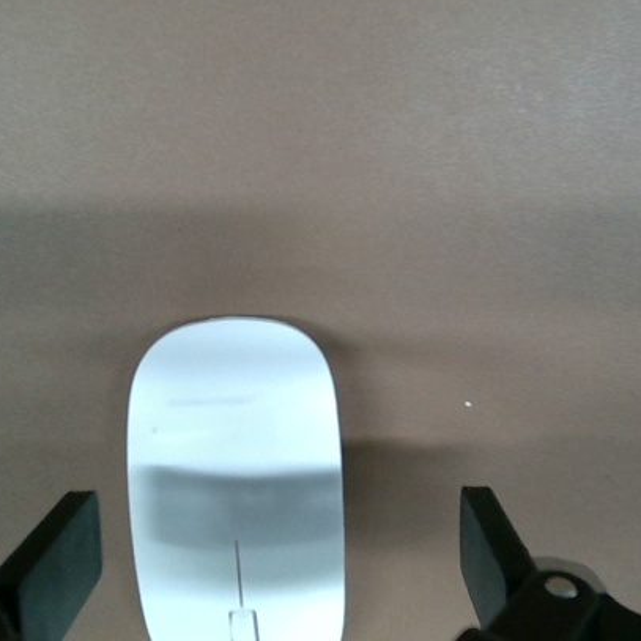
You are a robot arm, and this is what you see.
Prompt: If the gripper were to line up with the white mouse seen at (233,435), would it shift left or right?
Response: left

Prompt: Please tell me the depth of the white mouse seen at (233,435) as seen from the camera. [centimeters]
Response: 16.6

